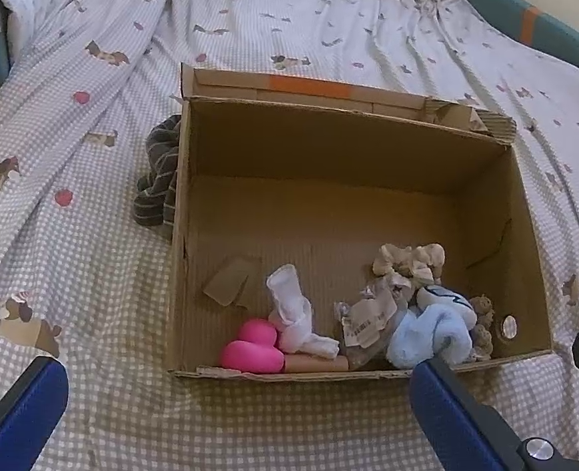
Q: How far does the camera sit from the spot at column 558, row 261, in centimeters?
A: 43.2 cm.
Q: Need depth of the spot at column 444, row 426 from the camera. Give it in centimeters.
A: 8.9 cm.
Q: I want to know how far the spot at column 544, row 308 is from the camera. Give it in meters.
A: 0.283 m.
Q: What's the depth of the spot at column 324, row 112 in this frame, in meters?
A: 0.291 m.
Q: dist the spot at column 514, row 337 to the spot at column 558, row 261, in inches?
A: 7.4 in.
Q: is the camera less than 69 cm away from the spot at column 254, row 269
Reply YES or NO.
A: YES.
